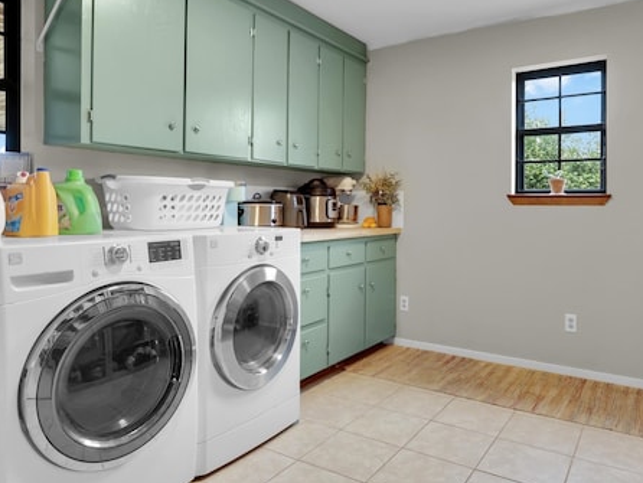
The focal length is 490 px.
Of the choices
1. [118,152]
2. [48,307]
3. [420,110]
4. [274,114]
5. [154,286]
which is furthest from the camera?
[420,110]

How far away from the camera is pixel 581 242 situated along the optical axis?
3002 mm

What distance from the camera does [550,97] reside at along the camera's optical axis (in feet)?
10.3

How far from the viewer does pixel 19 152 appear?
2209 mm

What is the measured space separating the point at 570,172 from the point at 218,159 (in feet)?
7.40

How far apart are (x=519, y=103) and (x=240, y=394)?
2.60m

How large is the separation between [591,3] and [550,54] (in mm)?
363

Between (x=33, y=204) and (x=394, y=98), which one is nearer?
(x=33, y=204)

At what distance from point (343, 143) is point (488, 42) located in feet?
4.09

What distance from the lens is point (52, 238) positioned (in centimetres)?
171

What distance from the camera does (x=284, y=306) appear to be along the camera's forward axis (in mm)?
2381

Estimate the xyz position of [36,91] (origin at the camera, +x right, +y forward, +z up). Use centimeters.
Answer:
(-128, 225, 68)

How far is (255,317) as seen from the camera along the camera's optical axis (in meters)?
2.28

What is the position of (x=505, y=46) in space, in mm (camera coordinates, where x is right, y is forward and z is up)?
(1263, 3183, 1337)

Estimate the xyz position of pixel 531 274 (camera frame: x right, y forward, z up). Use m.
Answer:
(1.41, 3.19, -0.22)

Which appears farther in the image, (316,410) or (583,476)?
(316,410)

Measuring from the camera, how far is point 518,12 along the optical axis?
3020 millimetres

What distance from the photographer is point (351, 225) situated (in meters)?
3.80

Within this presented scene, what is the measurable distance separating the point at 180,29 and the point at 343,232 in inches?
58.6

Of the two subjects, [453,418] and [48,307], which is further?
[453,418]

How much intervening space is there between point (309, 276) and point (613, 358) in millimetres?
1945

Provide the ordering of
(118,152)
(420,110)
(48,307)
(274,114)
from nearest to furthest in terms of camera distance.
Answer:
(48,307) → (118,152) → (274,114) → (420,110)

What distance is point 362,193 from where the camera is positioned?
3923 mm
